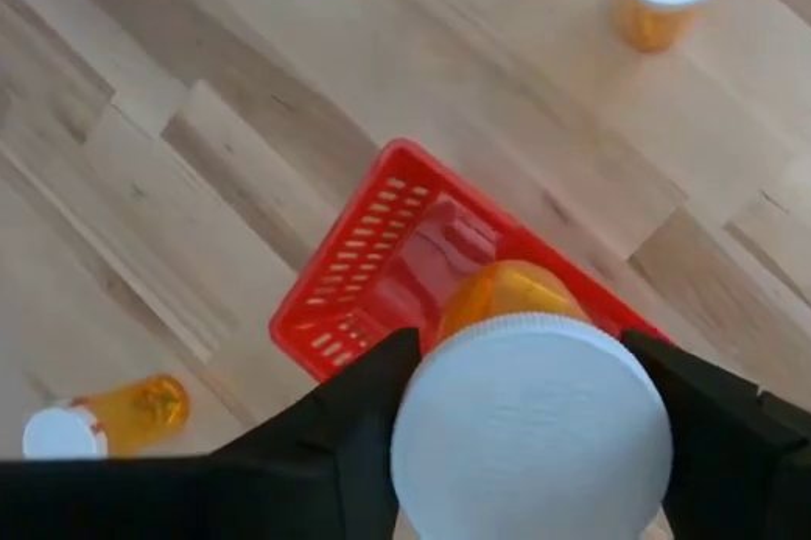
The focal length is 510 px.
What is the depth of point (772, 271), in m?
0.241
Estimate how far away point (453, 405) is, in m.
0.074
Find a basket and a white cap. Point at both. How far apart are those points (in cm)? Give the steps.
Basket: pixel (419, 231), depth ≈ 27.4 cm
White cap: pixel (530, 445), depth ≈ 7.5 cm
Offset in the image plane ≈ 5.9 cm
Depth offset = 27.4 − 7.5 = 19.9 cm
Distance = √(offset in the image plane² + depth offset²) = √(5.9² + 19.9²) = 20.8 cm
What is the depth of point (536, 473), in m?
0.075
